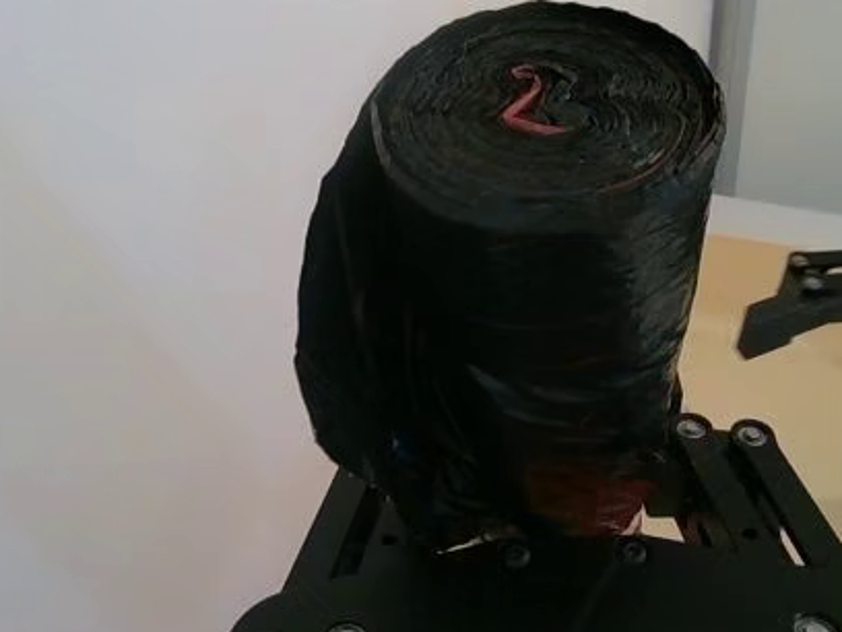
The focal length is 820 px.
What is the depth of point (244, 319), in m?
0.31
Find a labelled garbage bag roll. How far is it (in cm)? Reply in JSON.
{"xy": [504, 238], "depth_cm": 8.6}
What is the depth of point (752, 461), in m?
0.14
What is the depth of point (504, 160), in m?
0.09
